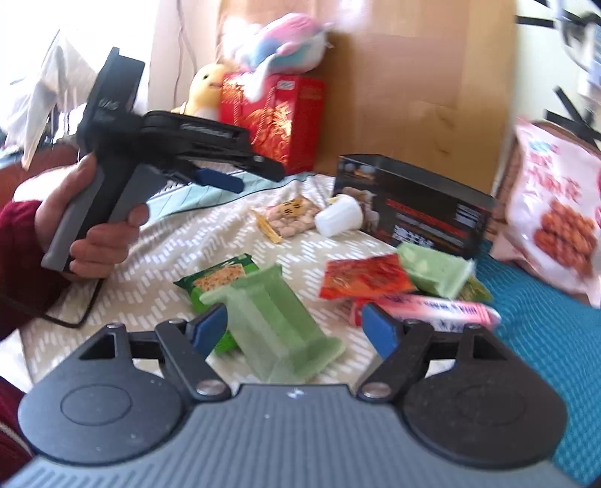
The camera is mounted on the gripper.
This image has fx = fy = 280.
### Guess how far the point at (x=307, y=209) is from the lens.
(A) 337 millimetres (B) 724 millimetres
A

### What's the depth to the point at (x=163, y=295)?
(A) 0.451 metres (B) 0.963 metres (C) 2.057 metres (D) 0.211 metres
D

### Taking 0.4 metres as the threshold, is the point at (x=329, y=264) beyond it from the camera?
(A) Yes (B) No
B

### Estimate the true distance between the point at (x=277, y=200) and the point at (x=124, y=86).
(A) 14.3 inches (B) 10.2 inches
B

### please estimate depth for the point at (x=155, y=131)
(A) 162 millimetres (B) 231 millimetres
A

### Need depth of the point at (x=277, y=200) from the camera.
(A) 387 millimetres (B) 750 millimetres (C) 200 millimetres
A

